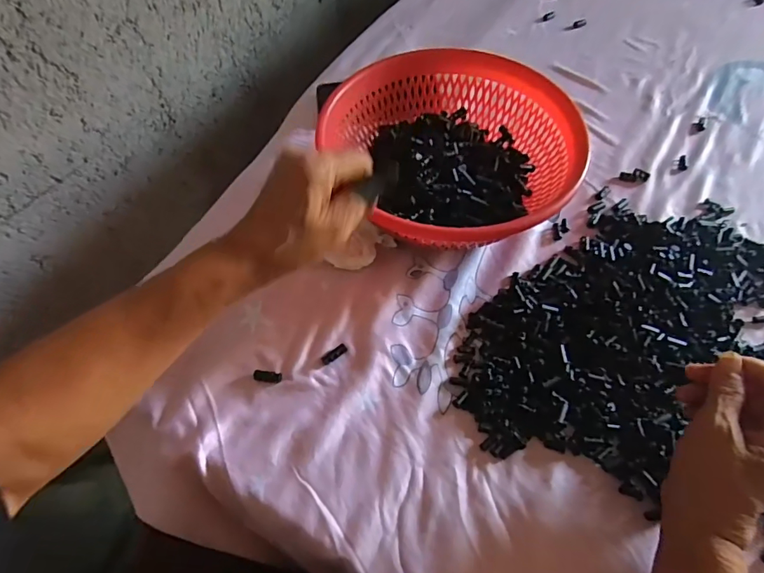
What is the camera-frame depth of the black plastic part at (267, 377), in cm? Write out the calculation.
Edges: (252, 375), (282, 378)
Physical span across the view ≈ 2.8 cm
Apparent span = √((282 − 252)² + (378 − 375)²) = 30 px
Focal length ≈ 470 px
Depth = focal length × physical span ÷ apparent span = 470 × 2.8 ÷ 30 = 43.9 cm
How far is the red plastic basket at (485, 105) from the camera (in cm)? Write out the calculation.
Edges: (316, 147), (590, 147)
Physical span across the view ≈ 29.2 cm
Apparent span = 590 − 316 = 274 px
Depth = focal length × physical span ÷ apparent span = 470 × 29.2 ÷ 274 = 50.1 cm
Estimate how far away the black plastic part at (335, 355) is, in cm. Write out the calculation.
Edges: (321, 363), (346, 345)
Physical span across the view ≈ 2.9 cm
Apparent span = √((346 − 321)² + (363 − 345)²) = 31 px
Depth = focal length × physical span ÷ apparent span = 470 × 2.9 ÷ 31 = 44.0 cm
